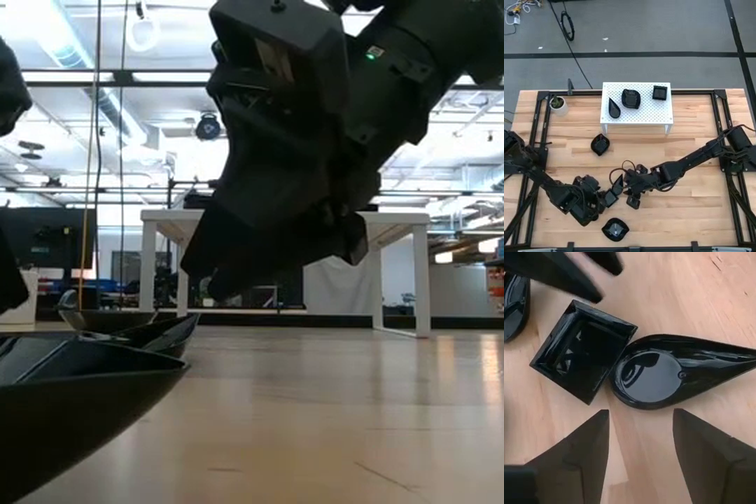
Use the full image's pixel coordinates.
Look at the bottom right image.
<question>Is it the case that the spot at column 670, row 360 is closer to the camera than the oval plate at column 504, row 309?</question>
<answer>yes</answer>
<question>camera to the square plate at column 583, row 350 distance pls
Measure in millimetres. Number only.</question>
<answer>165</answer>
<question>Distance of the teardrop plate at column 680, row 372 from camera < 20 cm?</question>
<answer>yes</answer>
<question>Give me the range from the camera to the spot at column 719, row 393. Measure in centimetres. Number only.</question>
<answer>14.3</answer>
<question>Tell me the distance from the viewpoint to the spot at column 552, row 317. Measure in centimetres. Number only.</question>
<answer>19.7</answer>
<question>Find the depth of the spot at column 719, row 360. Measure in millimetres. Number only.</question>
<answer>134</answer>
